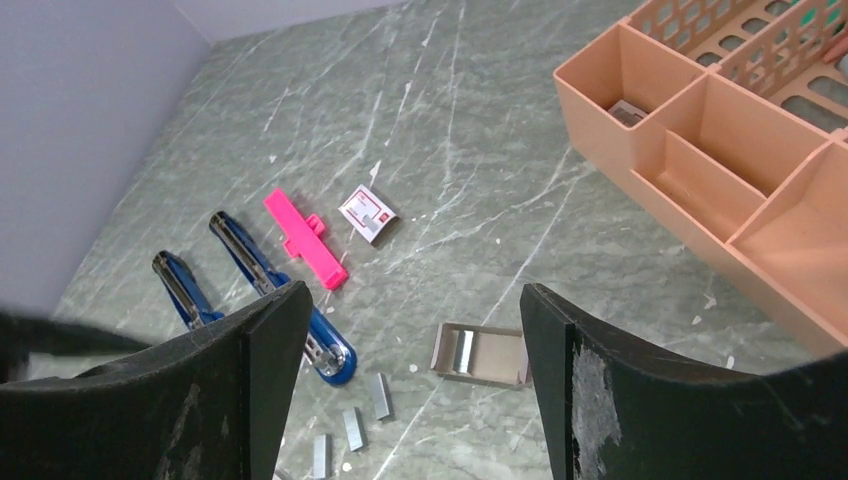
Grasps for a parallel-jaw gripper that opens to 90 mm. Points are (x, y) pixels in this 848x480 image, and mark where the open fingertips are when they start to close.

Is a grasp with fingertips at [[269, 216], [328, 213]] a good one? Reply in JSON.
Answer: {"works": true}

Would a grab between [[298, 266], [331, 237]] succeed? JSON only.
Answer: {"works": true}

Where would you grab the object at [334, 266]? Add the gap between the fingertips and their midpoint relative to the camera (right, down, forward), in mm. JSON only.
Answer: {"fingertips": [[278, 240], [317, 208]], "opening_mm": 59, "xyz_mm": [-153, -15, 495]}

